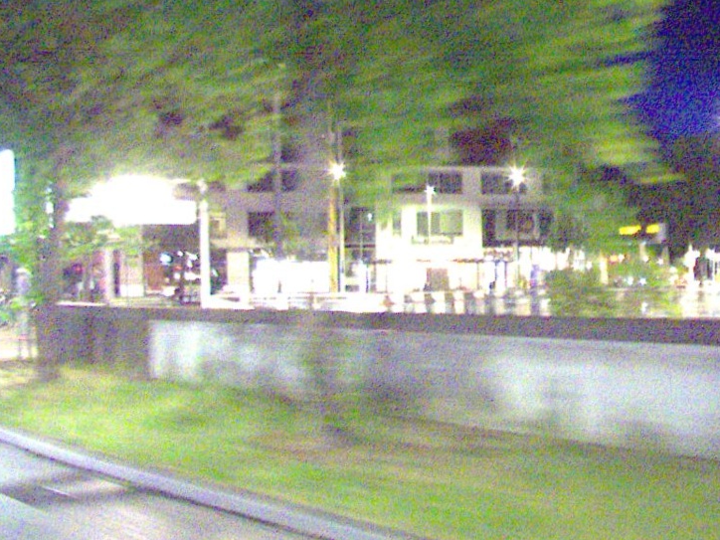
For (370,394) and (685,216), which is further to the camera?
(685,216)

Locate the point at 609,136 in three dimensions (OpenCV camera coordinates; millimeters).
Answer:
(2113, -1107, 8223)

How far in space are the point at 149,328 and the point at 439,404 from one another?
675 centimetres

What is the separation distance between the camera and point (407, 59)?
712 centimetres

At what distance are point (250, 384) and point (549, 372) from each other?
14.1ft

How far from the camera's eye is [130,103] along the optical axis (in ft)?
47.2

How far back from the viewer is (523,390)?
8.61 meters

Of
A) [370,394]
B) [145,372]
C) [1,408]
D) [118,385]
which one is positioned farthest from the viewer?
[145,372]

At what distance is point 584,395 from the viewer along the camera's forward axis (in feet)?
26.5

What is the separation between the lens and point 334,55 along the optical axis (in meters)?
8.11

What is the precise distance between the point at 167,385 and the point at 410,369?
3435 mm

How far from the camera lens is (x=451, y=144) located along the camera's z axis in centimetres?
856

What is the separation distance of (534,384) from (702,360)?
176 cm

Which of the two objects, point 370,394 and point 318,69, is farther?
point 370,394

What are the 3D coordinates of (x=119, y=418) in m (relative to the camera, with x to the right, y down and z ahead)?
(-2.21, 1.36, 9.97)

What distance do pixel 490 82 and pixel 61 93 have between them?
8208 mm

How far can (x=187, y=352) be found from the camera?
1401cm

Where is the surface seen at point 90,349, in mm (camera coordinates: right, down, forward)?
(-4214, 1252, 17076)

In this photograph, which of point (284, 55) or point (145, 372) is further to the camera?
point (145, 372)

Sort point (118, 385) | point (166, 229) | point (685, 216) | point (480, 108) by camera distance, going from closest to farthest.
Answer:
point (480, 108), point (118, 385), point (685, 216), point (166, 229)

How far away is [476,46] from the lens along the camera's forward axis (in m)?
6.80

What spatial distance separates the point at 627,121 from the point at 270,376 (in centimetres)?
570

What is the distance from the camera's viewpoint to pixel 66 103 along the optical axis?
47.9 ft
